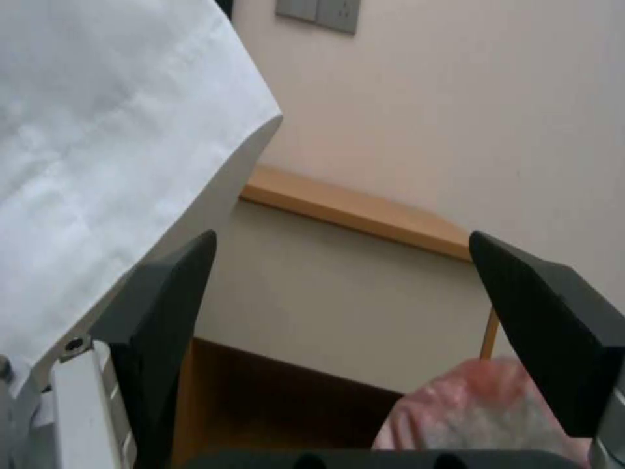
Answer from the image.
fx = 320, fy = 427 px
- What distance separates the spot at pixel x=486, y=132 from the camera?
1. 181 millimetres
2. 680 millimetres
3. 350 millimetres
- 2
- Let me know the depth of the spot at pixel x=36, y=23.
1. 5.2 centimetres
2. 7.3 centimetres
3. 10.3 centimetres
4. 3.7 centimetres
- 3
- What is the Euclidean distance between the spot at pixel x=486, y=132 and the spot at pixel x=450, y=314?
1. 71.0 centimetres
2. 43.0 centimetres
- 2
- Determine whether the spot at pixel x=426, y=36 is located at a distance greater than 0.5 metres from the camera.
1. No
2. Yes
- 2
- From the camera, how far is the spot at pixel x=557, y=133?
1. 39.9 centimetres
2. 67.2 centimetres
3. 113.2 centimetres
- 2
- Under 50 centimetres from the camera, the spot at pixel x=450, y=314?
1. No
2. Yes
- 2
